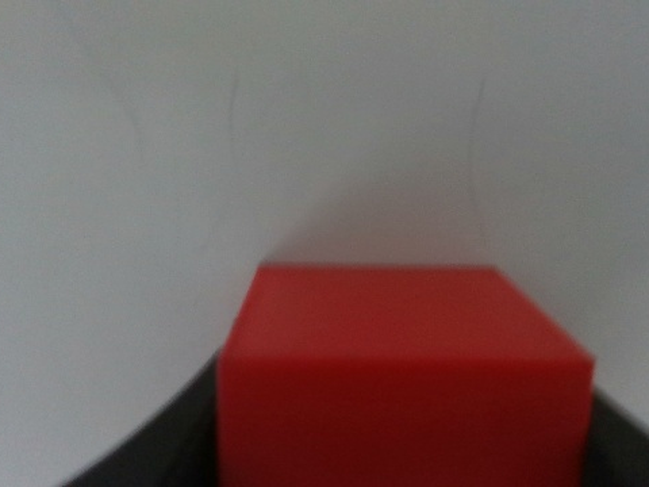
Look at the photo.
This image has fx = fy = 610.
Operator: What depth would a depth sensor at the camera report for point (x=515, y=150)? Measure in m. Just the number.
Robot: 0.129
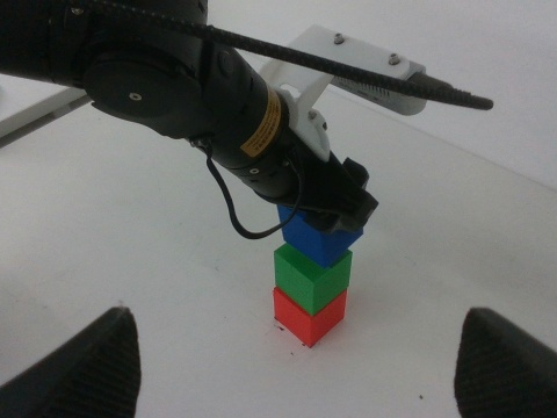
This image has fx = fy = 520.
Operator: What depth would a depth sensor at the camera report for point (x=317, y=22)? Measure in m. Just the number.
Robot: 0.764
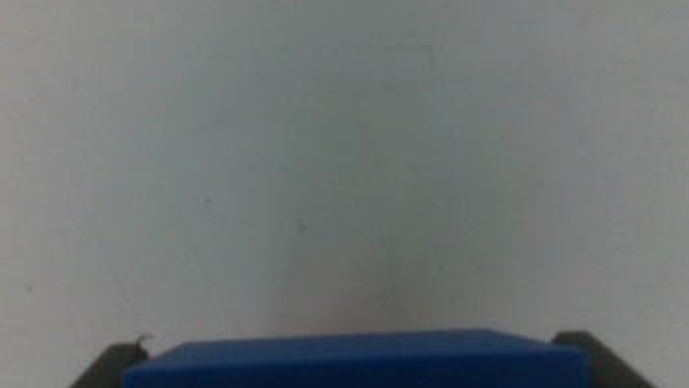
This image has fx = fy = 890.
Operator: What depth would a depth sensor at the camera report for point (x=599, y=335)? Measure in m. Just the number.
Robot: 0.284
